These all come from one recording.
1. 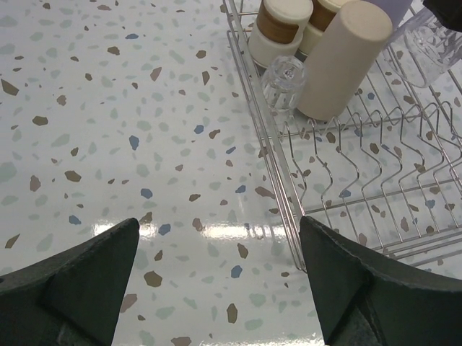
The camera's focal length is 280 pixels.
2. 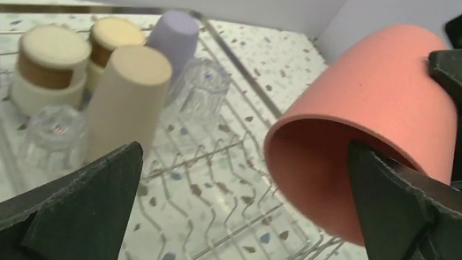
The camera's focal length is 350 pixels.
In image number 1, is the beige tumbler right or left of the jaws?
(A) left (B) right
(B) right
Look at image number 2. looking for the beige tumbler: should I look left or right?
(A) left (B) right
(A) left
